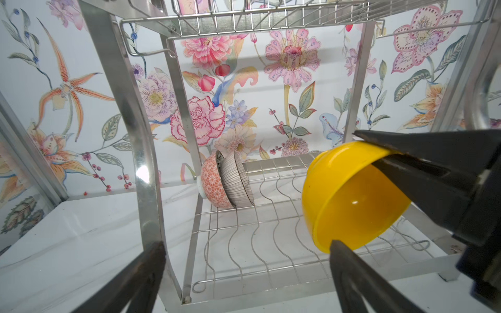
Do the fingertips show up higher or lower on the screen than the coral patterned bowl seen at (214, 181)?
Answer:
Lower.
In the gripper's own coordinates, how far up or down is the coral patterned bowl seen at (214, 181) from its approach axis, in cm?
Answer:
Down 9.6 cm.
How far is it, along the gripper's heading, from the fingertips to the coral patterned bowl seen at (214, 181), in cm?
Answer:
Roughly 19.5 cm.
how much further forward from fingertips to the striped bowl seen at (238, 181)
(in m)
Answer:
Roughly 0.194 m.
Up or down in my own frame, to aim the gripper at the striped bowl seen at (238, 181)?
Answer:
Down.
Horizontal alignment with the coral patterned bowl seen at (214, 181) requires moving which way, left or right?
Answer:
Left.
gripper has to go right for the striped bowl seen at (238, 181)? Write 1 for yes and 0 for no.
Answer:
0
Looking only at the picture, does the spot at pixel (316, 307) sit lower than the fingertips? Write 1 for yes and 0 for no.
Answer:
1.
